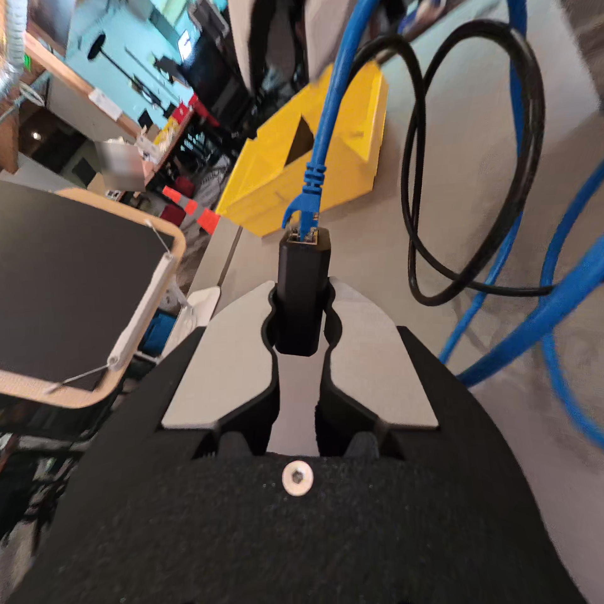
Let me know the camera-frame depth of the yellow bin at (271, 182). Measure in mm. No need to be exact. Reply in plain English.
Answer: The yellow bin at (271, 182) sits 387 millimetres from the camera.
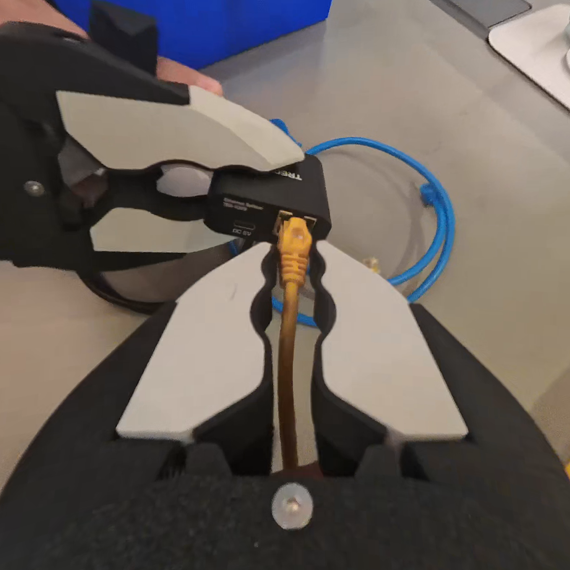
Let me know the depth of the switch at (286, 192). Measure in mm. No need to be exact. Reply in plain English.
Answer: The switch at (286, 192) sits 142 millimetres from the camera.
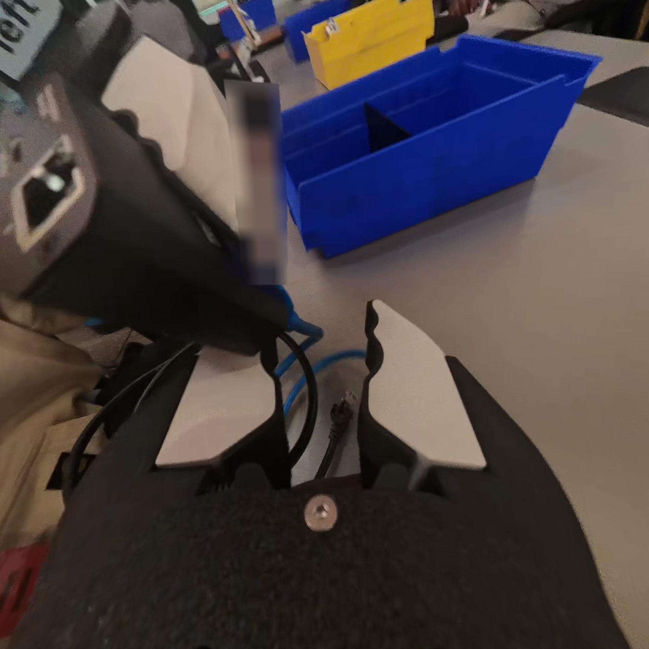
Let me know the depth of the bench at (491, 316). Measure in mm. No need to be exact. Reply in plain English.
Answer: The bench at (491, 316) sits 234 millimetres from the camera.
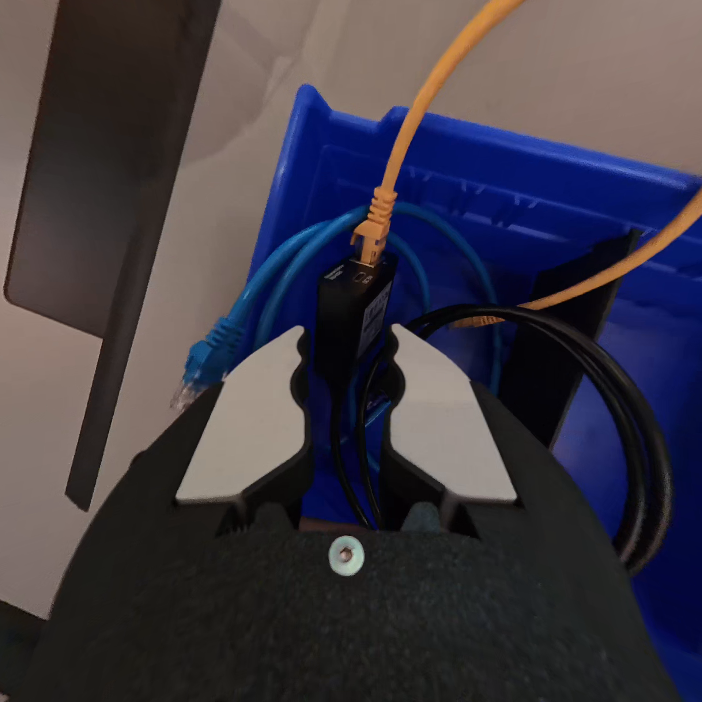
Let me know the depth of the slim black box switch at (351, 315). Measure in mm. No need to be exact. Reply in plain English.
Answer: The slim black box switch at (351, 315) sits 122 millimetres from the camera.
